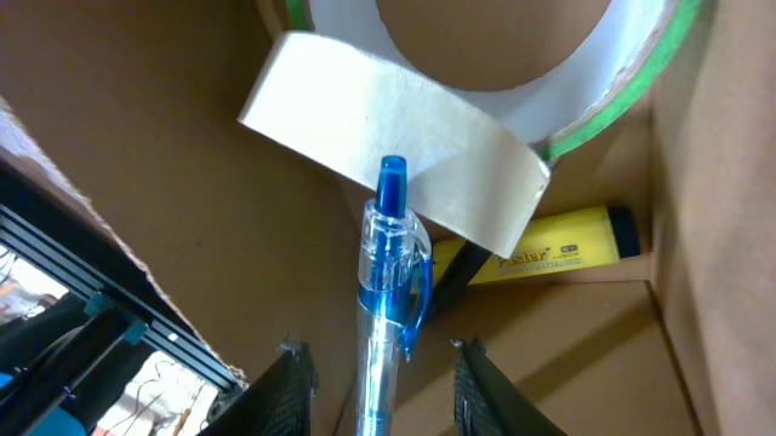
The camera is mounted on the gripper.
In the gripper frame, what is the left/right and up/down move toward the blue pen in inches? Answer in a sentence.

The horizontal and vertical correction to target the blue pen is 0.1 in right and 1.0 in up.

